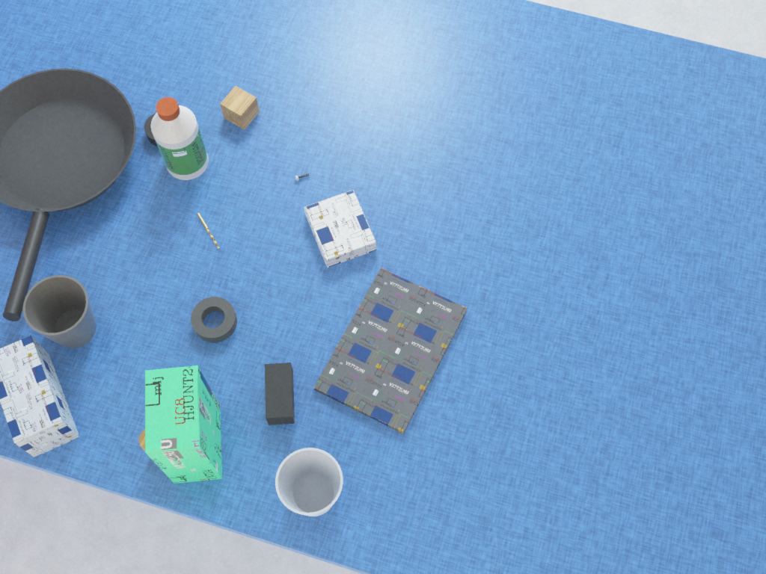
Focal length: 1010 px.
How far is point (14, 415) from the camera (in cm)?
125.6
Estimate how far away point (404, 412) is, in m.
1.322
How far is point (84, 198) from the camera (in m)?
1.458
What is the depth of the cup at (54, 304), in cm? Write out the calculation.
Physical span ≈ 9.7 cm
Edges: (29, 290), (95, 327)
Span in the image = sqrt((95 - 29)^2 + (327 - 290)^2) = 76 px
Depth = focal length * physical span / span in the image = 1010 * 9.7 / 76 = 128.9 cm
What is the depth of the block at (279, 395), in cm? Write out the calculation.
Physical span ≈ 7.9 cm
Edges: (278, 363), (280, 424)
Span in the image = sqrt((280 - 278)^2 + (424 - 363)^2) = 61 px
Depth = focal length * physical span / span in the image = 1010 * 7.9 / 61 = 130.8 cm
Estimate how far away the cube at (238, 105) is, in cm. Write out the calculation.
Physical span ≈ 5.0 cm
Edges: (226, 96), (253, 118)
Span in the image = sqrt((253 - 226)^2 + (118 - 96)^2) = 35 px
Depth = focal length * physical span / span in the image = 1010 * 5.0 / 35 = 144.3 cm
